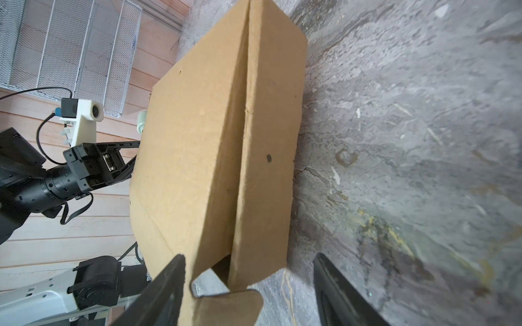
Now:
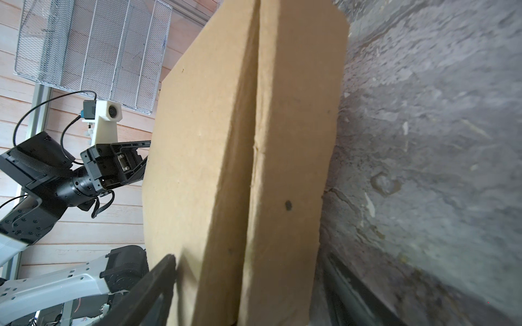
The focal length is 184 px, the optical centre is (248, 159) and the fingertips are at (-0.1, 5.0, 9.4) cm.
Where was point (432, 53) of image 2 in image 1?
[373, 56]
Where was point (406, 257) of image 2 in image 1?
[363, 210]
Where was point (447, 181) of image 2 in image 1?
[387, 148]
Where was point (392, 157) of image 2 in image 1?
[350, 136]
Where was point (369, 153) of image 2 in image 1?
[334, 135]
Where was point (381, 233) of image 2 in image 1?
[345, 195]
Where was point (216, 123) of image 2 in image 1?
[217, 99]
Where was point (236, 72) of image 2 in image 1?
[233, 62]
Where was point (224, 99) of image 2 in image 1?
[223, 81]
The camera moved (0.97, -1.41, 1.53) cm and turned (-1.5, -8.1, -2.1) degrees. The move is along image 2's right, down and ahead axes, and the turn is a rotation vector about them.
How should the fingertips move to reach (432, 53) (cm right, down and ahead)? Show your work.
In image 1: (373, 56)
Lens distortion: small, but non-square pixels can throw off triangulation
Estimated depth: about 9.0 cm
Right of the camera: about 9.1 cm
Down from the camera: about -4.9 cm
Offset = (right, down, depth) - fingertips = (9.1, -4.9, 9.0) - (-0.1, 5.0, 9.4) = (9.2, -9.9, -0.4) cm
Between the fingers? no
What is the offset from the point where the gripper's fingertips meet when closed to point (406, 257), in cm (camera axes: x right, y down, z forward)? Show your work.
In image 1: (363, 210)
Lens distortion: small
Without the rotation = (363, 210) rotated by (1.5, 8.1, 2.1) degrees = (400, 215)
Disparity in y = 215 - 257 = -42 px
Pixels from centre = 215 - 159 = 56 px
Depth = (focal length * move down - pixels from centre * move ahead) / disparity = (184 * (-1.41) - 56 * 1.53) / (-42) = (-259.44 - 85.68) / (-42) = -345.12 / (-42) = 8.2 cm
Right of the camera: about 7.1 cm
Down from the camera: about 4.1 cm
Offset = (right, down, depth) - fingertips = (7.1, 4.1, 8.2) - (-0.1, 5.0, 9.4) = (7.2, -0.9, -1.2) cm
Between the fingers? no
